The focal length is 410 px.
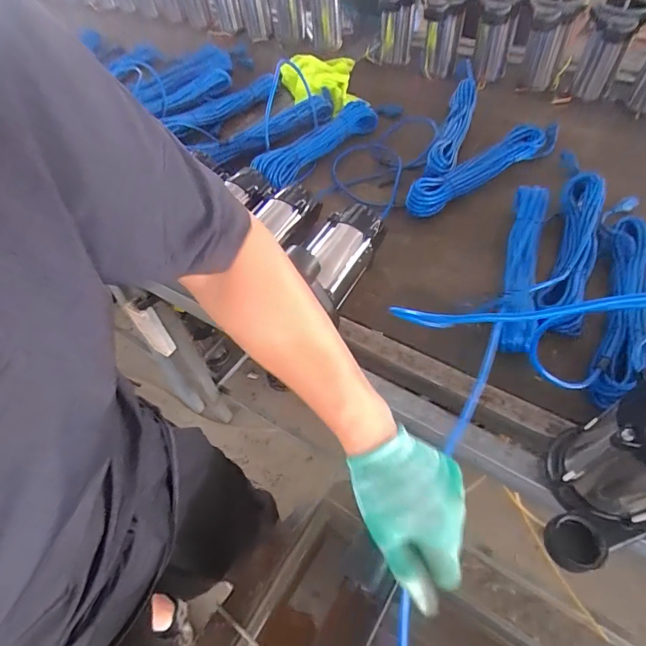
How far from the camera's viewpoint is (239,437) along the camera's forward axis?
137.9cm

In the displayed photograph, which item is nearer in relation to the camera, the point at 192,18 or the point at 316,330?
the point at 316,330

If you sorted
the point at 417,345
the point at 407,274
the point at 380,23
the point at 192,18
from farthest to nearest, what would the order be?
1. the point at 192,18
2. the point at 380,23
3. the point at 407,274
4. the point at 417,345

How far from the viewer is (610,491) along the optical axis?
1.441 ft

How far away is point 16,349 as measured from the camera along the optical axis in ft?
0.690

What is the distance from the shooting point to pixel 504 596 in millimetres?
446

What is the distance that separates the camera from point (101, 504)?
340 millimetres

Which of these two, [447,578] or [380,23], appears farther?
[380,23]

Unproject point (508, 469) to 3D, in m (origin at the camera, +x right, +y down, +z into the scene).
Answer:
(0.237, 0.187, 0.528)

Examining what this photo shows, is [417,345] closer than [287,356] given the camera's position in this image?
No

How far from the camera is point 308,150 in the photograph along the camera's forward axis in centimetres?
92.2

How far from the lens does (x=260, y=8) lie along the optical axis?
1210mm

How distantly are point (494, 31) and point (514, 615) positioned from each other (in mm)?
1149

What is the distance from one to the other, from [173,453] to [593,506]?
48.8 centimetres

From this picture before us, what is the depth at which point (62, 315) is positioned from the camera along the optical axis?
231 mm

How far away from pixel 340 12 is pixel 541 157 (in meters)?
0.689

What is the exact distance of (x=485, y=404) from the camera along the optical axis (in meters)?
0.571

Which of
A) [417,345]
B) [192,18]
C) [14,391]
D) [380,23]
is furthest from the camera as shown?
[192,18]

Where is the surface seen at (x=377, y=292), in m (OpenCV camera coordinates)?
(0.089, -0.050, 0.675)

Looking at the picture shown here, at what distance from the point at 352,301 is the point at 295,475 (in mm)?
823

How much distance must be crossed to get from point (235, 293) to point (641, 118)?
41.66 inches

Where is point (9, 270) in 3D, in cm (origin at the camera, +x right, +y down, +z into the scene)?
(-15.4, -2.6, 20.3)

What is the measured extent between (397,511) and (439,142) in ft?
2.455
